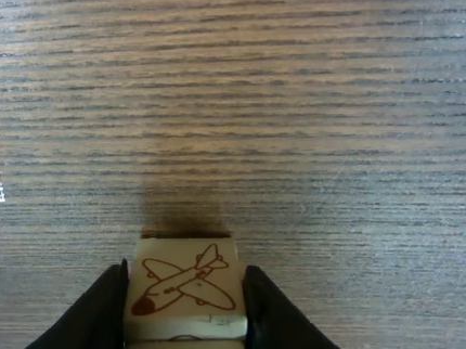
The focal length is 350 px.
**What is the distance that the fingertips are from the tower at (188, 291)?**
0.9 centimetres

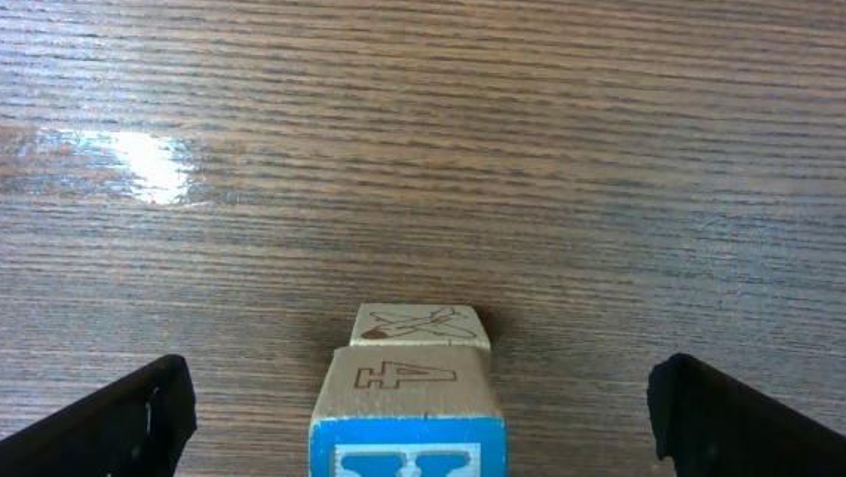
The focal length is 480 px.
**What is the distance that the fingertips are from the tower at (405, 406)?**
1.5 centimetres

